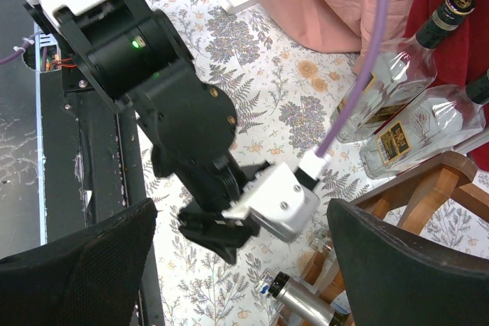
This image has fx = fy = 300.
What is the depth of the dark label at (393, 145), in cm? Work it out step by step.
Physical span: about 4.2 cm
Edges: (386, 130), (398, 155)
Span in pixels = sqrt((398 - 386)^2 + (155 - 130)^2) = 28 px
Distance = focal length * physical span / span in pixels = 300 * 4.2 / 28 = 45.0 cm
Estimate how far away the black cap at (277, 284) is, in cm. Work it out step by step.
Physical span: about 2.6 cm
Edges: (271, 294), (285, 273)
Span in pixels = sqrt((285 - 271)^2 + (294 - 273)^2) = 25 px
Distance = focal length * physical span / span in pixels = 300 * 2.6 / 25 = 31.2 cm
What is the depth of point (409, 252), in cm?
8.1
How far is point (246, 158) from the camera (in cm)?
52.5
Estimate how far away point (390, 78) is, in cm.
38.3
